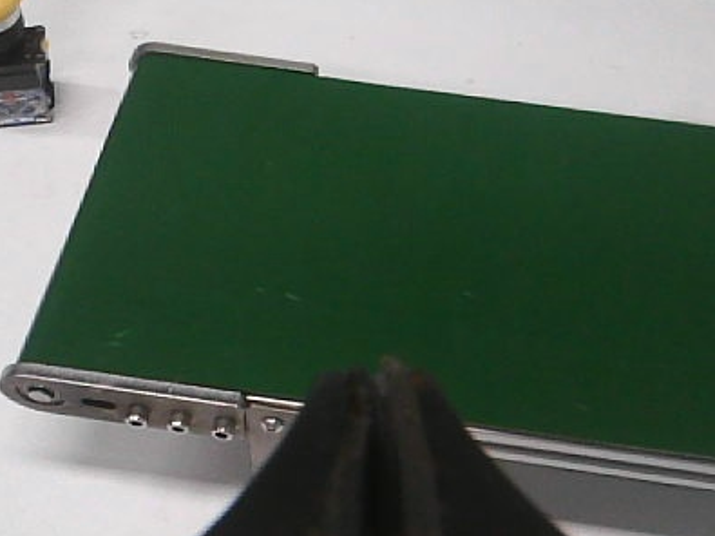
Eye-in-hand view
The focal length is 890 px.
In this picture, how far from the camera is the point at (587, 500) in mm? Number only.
353

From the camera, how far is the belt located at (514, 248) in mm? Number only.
334

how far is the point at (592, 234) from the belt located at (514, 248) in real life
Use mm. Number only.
32

